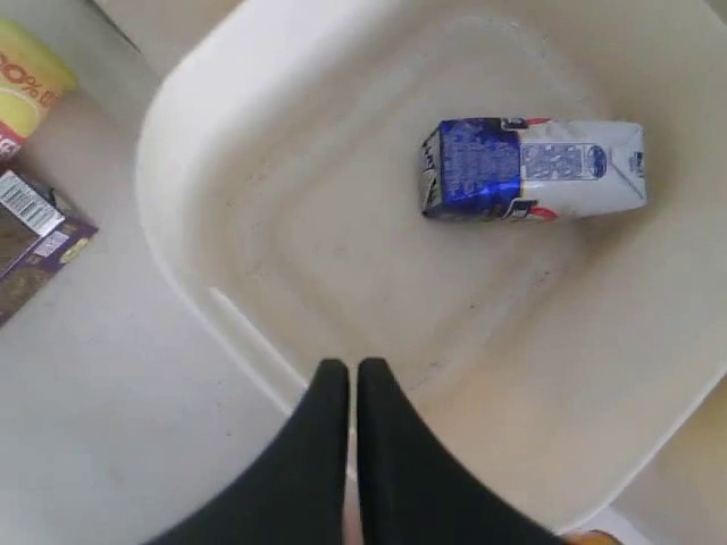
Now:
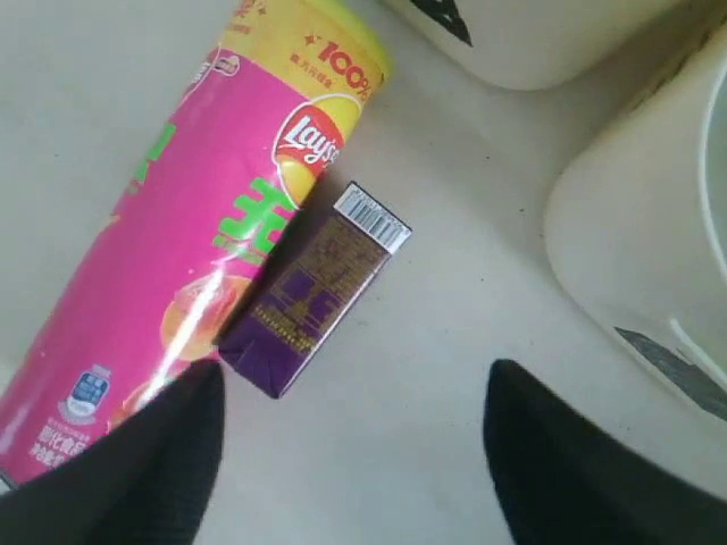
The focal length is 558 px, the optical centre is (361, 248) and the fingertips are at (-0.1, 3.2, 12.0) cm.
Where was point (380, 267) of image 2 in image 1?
[32, 247]
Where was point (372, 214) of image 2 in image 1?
[24, 198]
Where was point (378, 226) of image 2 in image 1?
[29, 210]
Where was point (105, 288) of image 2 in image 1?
out of view
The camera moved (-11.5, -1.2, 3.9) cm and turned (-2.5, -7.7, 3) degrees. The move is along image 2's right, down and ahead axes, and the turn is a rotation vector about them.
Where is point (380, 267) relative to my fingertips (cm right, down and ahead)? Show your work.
Match in image 1: (32, 247)
Lens distortion: small
Without the rotation = (32, 247) rotated by (2.5, 7.7, -3) degrees = (126, 238)
Disparity in x = 126 − 380 = -254 px
Pixels from centre = 126 − 361 = -235 px
Depth = (focal length × move right − pixels from centre × move ahead) / disparity = (558 × (-11.5) − (-235) × 3.9) / (-254) = (-6417 − (-916.5)) / (-254) = -5500.5 / (-254) = 21.7 cm
Right of the camera = (x − centre x) × depth / focal length = (380 − 361) × 21.7 / 558 = 0.7 cm
Down from the camera = (y − centre y) × depth / focal length = (267 − 248) × 21.7 / 558 = 0.7 cm
Offset = (right, down, depth) − fingertips = (0.7, 0.7, 21.7) − (-0.1, 3.2, 12.0) = (0.8, -2.5, 9.7) cm
If I closed now, would that point be between the fingertips? no
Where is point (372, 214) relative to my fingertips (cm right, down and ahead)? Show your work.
Match in image 1: (24, 198)
Lens distortion: small
Without the rotation = (24, 198) rotated by (2.5, 7.7, -3) degrees = (116, 192)
Disparity in x = 116 − 372 = -256 px
Pixels from centre = 116 − 361 = -245 px
Depth = (focal length × move right − pixels from centre × move ahead) / disparity = (558 × (-11.5) − (-245) × 3.9) / (-256) = (-6417 − (-955.5)) / (-256) = -5461.5 / (-256) = 21.3 cm
Right of the camera = (x − centre x) × depth / focal length = (372 − 361) × 21.3 / 558 = 0.4 cm
Down from the camera = (y − centre y) × depth / focal length = (214 − 248) × 21.3 / 558 = -1.3 cm
Offset = (right, down, depth) − fingertips = (0.4, -1.3, 21.3) − (-0.1, 3.2, 12.0) = (0.5, -4.5, 9.3) cm
If I closed now, would that point be between the fingertips? no
